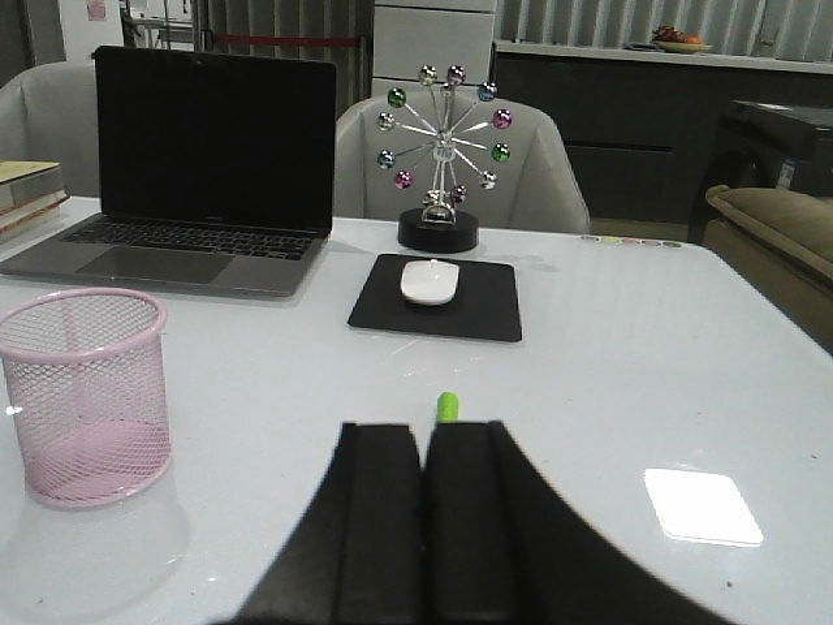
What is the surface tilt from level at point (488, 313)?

1 deg

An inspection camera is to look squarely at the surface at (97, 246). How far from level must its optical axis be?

90 deg

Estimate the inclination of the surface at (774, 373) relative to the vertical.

90 deg

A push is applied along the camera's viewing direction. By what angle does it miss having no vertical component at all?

25 deg

